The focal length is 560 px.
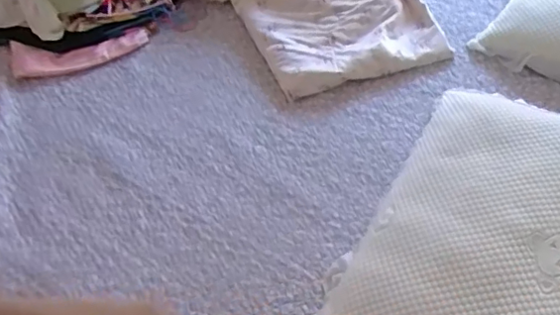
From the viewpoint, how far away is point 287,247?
1165mm

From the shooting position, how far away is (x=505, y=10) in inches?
51.92

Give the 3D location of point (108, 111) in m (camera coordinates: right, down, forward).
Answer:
(-0.405, -0.115, 1.453)

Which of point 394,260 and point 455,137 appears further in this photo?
point 455,137

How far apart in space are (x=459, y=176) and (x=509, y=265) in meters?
0.198

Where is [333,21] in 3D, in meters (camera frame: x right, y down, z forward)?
(0.135, -0.349, 1.415)

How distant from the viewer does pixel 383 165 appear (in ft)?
3.997

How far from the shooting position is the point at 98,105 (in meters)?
1.472

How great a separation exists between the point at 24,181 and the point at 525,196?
1105 mm

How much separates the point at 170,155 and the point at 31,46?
22.13 inches

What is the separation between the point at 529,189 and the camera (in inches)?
39.11

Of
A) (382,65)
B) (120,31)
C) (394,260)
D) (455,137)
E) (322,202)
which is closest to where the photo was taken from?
(394,260)

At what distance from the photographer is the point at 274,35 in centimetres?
141.0

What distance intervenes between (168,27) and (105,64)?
186 millimetres

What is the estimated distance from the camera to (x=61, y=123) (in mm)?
1487

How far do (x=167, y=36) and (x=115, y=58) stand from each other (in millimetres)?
140

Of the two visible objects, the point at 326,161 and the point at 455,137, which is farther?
the point at 326,161

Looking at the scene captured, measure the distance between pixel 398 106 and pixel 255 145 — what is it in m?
0.347

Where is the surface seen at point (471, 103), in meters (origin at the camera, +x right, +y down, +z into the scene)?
(0.411, -0.114, 1.157)

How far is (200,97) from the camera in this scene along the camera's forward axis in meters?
1.433

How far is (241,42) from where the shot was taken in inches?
59.05

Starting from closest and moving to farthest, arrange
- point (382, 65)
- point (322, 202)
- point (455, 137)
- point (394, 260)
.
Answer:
point (394, 260), point (455, 137), point (322, 202), point (382, 65)

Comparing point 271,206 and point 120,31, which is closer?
point 271,206
